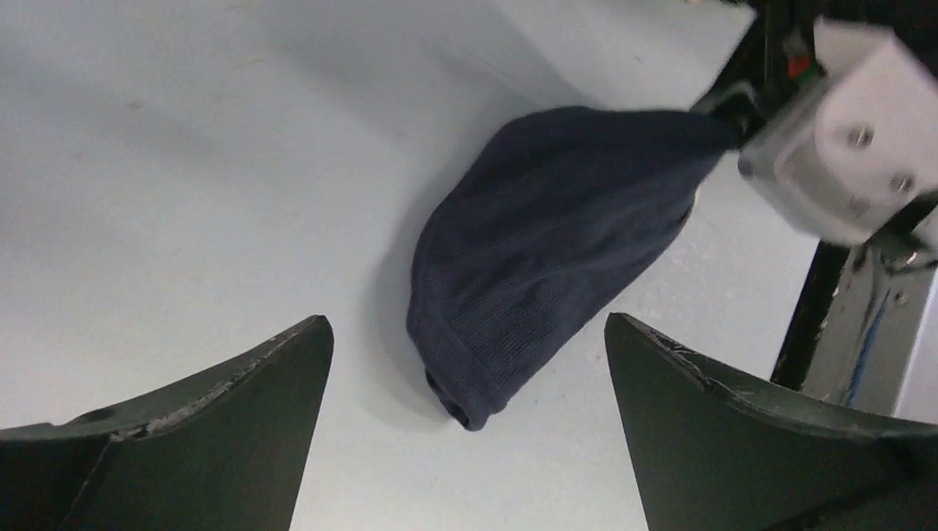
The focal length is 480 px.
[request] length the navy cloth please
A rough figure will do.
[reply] 0.19 meters or so.
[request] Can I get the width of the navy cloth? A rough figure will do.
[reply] Maybe 0.12 meters.
